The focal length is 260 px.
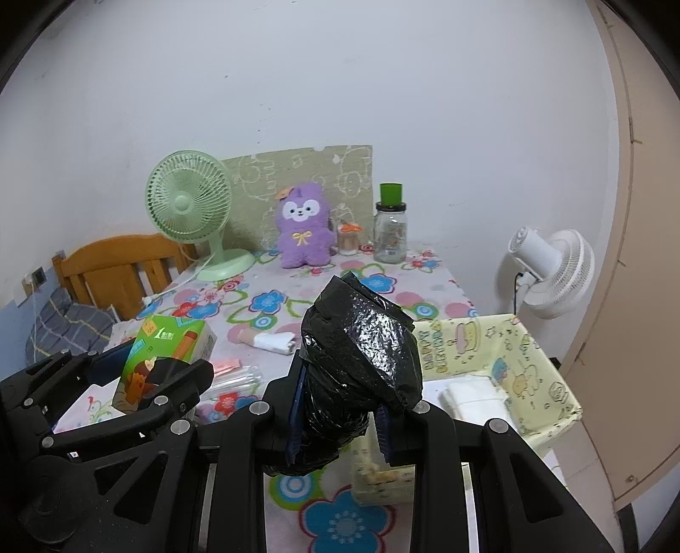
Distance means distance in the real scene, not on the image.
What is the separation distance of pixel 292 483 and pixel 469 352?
0.788ft

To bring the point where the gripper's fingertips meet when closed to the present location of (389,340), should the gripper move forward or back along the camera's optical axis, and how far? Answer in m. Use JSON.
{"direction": "back", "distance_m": 0.042}

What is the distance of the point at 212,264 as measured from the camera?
63.4 cm

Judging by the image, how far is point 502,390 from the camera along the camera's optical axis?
24.1 centimetres

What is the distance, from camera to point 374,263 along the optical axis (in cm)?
62.9

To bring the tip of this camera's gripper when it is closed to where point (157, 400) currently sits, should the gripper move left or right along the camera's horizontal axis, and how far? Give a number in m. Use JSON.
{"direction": "left", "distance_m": 0.080}

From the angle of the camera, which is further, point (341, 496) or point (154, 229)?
point (154, 229)

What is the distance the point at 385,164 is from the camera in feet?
2.099

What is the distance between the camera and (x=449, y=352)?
0.888 feet

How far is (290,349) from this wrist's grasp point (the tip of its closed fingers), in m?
0.254

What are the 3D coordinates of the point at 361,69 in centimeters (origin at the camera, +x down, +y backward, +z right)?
(-58.2, -50.2, 6.3)

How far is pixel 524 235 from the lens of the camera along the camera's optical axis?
1.882 ft

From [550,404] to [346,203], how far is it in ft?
2.162

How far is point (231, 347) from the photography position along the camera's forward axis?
38.8 cm

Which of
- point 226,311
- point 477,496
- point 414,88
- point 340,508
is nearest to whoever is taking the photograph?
point 477,496

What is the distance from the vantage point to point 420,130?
58.5cm

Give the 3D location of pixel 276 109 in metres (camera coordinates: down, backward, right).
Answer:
(-0.485, -0.562, -0.164)

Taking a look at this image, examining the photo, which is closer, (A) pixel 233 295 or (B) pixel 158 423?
(B) pixel 158 423

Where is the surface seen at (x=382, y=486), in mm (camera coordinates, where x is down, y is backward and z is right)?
(117, -125, 27)

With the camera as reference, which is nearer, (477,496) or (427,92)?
(477,496)

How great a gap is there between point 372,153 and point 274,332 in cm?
52.0

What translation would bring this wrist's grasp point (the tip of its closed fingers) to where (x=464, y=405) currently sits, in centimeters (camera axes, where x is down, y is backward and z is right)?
(7.5, -9.1, 12.4)

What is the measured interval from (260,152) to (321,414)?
2.335 ft

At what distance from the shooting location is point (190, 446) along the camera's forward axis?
5.7cm

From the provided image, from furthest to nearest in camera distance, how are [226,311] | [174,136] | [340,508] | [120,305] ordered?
[120,305] → [174,136] → [226,311] → [340,508]

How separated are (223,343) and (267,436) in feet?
1.227

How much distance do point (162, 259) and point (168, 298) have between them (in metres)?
0.325
